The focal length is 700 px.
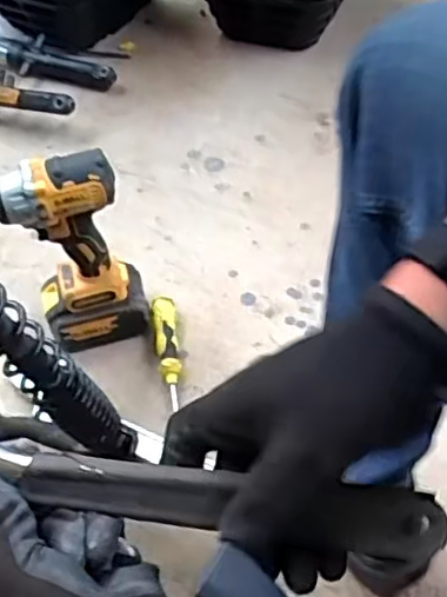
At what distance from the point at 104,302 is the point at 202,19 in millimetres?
770

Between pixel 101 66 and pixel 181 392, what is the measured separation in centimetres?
68.0

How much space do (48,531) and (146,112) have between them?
3.099 feet

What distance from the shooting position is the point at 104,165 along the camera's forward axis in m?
0.696

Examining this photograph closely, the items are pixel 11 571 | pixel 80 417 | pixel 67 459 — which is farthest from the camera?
pixel 80 417

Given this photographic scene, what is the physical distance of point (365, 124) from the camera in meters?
0.430

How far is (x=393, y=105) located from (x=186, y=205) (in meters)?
0.656

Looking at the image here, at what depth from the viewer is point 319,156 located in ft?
3.605

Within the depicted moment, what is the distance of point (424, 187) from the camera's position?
403 mm

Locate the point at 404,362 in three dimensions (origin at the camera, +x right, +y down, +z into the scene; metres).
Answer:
(0.077, 0.027, 0.301)

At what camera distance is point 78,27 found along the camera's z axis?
127.4 centimetres

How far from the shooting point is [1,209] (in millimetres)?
696

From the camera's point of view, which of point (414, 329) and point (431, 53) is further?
point (431, 53)

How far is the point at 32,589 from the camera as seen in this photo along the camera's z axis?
0.291 metres

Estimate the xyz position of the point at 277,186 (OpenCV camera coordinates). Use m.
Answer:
(0.080, -0.169, 1.058)

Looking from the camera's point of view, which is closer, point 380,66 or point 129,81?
point 380,66

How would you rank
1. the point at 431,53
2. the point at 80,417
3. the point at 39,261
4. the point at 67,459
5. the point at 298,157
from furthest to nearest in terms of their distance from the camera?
the point at 298,157 → the point at 39,261 → the point at 80,417 → the point at 431,53 → the point at 67,459

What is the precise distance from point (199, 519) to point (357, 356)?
11.5 centimetres

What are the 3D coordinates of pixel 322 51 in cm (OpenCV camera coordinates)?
(17.6, -44.0, 125.2)

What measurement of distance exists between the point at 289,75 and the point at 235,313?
0.549 meters

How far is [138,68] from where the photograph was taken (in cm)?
124.8

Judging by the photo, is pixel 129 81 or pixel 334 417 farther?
pixel 129 81

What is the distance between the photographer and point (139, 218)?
101.7 centimetres
